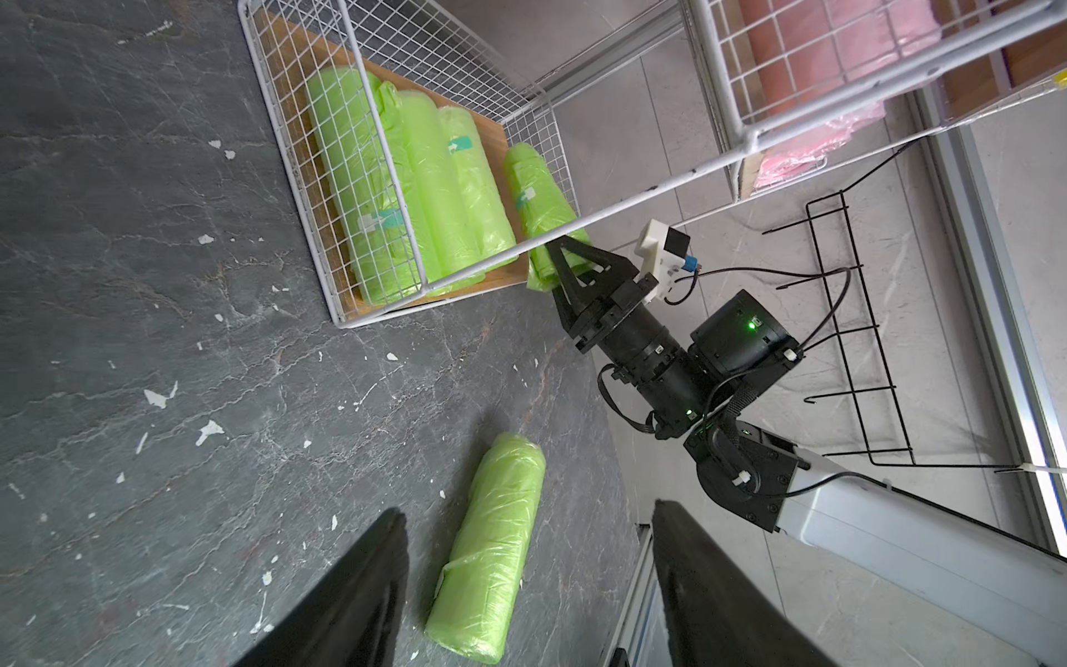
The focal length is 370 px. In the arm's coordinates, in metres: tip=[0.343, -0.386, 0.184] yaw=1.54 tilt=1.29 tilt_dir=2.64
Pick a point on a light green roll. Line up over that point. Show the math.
Light green roll: at (420, 126)
Spot straight below the gripper: (227, 547)
Gap right in the image ≈ 0.001 m
Gap up in the image ≈ 0.249 m
Image right, in the arm's axes = (cos(yaw), sin(yaw)) = (cos(1.54), sin(1.54)) = (0.031, 1.000)
Image up, in the arm's axes = (-sin(yaw), cos(yaw)) = (-1.000, 0.031)
Move = gap right × image right + gap up × image up = 0.001 × (0.031, 1.000) + 0.249 × (-1.000, 0.031) = (-0.249, 0.009) m
Goal = tip + move = (0.343, -0.386) + (-0.249, 0.009) = (0.094, -0.377) m
Distance to move = √((-0.249)² + 0.009²) = 0.249 m
Lined up already (within 0.02 m)? 0.249 ≥ 0.02, so no
